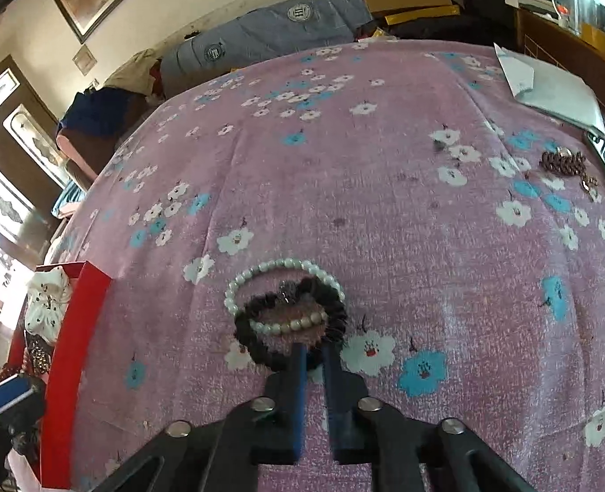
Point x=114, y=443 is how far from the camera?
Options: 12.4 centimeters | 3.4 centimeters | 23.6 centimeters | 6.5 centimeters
12.4 centimeters
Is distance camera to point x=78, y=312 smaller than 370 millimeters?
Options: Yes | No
Yes
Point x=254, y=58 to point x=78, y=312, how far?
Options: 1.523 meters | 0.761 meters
1.523 meters
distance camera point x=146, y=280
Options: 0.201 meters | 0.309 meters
0.201 meters
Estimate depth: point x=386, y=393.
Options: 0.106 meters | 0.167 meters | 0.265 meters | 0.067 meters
0.106 meters
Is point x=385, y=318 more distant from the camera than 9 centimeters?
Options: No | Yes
Yes
